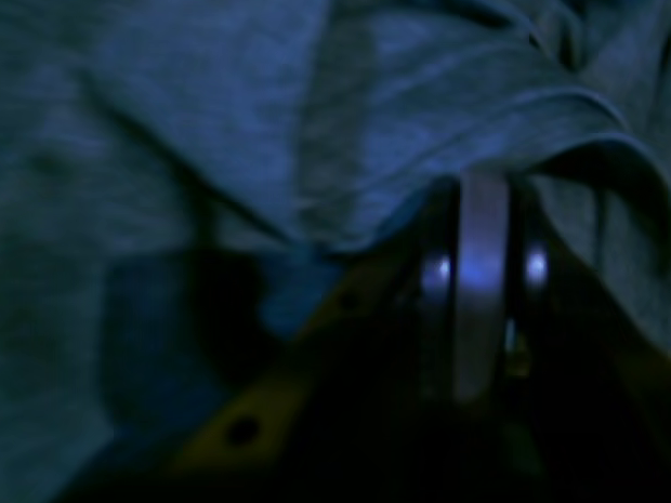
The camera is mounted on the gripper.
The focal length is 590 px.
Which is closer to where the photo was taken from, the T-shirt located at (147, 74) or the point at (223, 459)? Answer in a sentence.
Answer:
Comparing how far the T-shirt located at (147, 74) and the point at (223, 459) are from the camera, the nearer is the point at (223, 459).
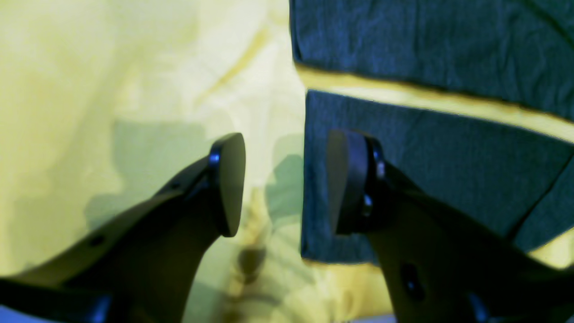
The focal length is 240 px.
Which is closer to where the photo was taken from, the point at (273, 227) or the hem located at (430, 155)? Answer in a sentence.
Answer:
Comparing how far the point at (273, 227) and the hem located at (430, 155) are from the camera, the nearer is the point at (273, 227).
